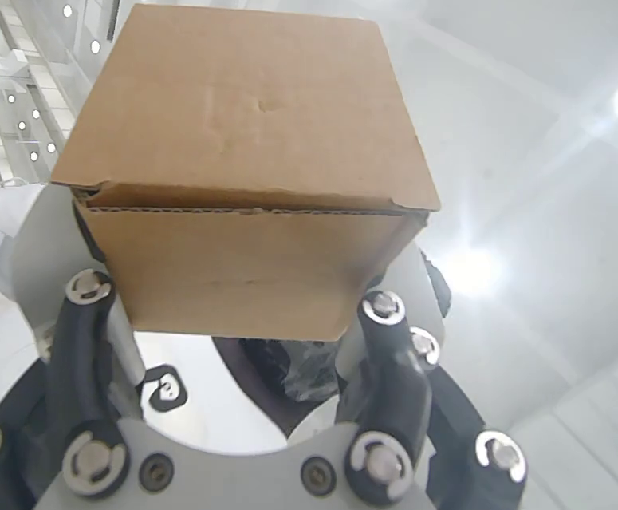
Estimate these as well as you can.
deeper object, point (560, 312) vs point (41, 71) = point (41, 71)
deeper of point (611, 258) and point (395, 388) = point (611, 258)
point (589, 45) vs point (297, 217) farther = point (589, 45)
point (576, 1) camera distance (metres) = 3.28
